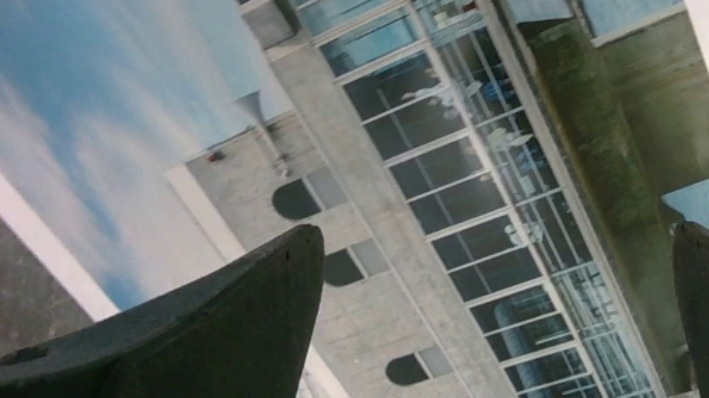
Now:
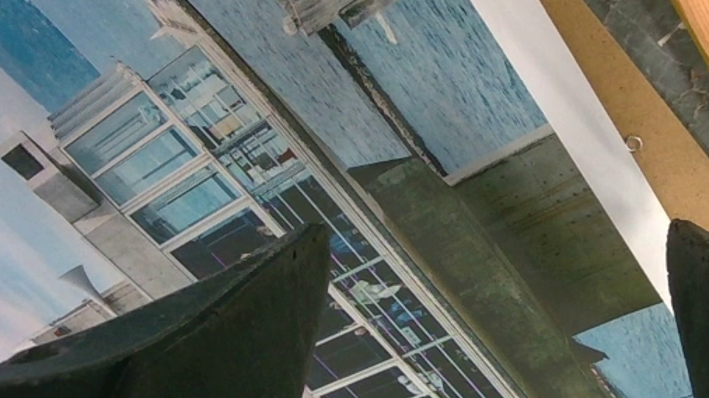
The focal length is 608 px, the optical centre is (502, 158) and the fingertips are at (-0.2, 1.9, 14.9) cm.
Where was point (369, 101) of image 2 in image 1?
out of view
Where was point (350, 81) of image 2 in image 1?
out of view
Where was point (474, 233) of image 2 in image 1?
[604, 91]
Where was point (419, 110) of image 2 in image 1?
out of view
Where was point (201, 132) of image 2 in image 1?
out of view
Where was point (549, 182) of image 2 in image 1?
[673, 52]
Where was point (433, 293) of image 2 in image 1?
[557, 145]
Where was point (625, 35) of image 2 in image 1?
out of view
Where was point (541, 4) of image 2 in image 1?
out of view
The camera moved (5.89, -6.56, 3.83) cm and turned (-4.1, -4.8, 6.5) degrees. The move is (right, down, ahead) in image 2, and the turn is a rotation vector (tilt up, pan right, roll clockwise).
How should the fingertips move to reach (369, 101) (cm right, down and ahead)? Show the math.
Same point in image 1: out of view, so can't triangulate
Estimated depth ≈ 15.6 cm
Right of the camera = (x − centre x) × depth / focal length = (369 − 502) × 15.6 / 608 = -3.4 cm
Down from the camera = (y − centre y) × depth / focal length = (101 − 158) × 15.6 / 608 = -1.5 cm
Offset = (right, down, depth) − fingertips = (-3.4, -1.5, 15.6) − (-0.2, 1.9, 14.9) = (-3.2, -3.4, 0.7) cm
Between the fingers? no
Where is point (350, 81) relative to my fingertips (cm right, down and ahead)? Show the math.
Same point in image 1: out of view, so can't triangulate
Estimated depth ≈ 15.4 cm
Right of the camera = (x − centre x) × depth / focal length = (350 − 502) × 15.4 / 608 = -3.9 cm
Down from the camera = (y − centre y) × depth / focal length = (81 − 158) × 15.4 / 608 = -2.0 cm
Offset = (right, down, depth) − fingertips = (-3.9, -2.0, 15.4) − (-0.2, 1.9, 14.9) = (-3.7, -3.9, 0.5) cm
Between the fingers? no
